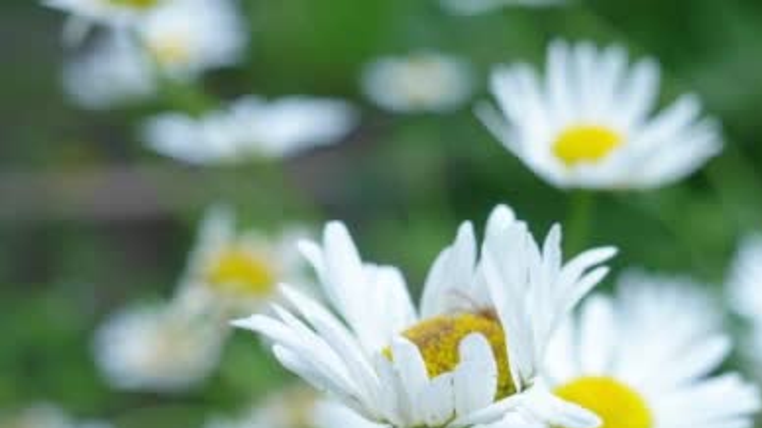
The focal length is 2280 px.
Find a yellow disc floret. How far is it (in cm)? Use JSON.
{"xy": [448, 344], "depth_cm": 32.4}
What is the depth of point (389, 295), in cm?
33.4
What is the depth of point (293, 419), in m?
0.620
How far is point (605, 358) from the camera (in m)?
0.396
